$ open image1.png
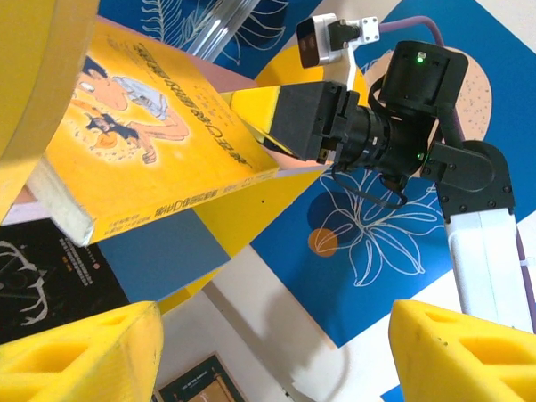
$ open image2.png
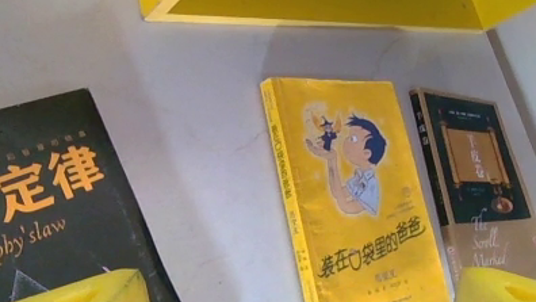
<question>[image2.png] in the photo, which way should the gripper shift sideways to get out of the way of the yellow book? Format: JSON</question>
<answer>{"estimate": "left"}</answer>
